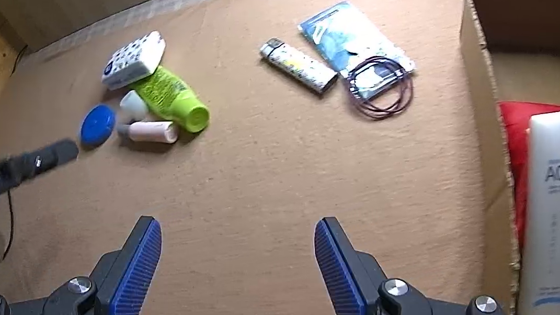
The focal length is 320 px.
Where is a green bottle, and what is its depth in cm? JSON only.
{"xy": [163, 91], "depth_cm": 33.4}
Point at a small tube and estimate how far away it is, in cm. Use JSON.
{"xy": [143, 132], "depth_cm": 31.1}
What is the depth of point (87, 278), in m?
0.078
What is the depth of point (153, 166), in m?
0.309
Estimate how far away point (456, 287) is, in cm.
15.9
